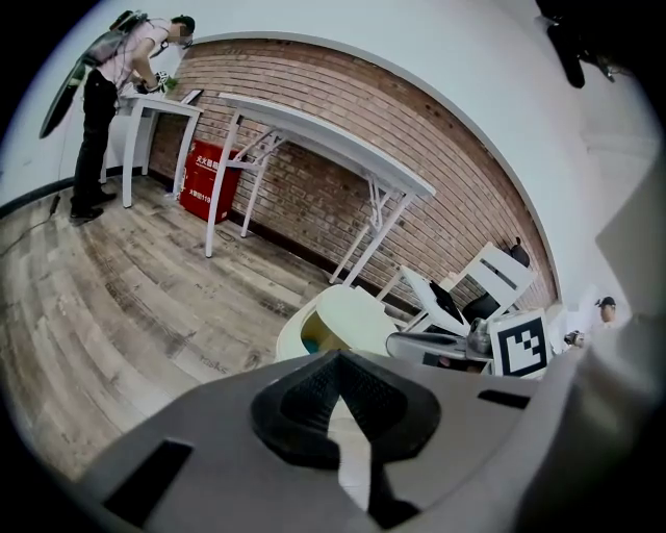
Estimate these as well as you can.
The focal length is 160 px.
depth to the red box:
77.9 centimeters.
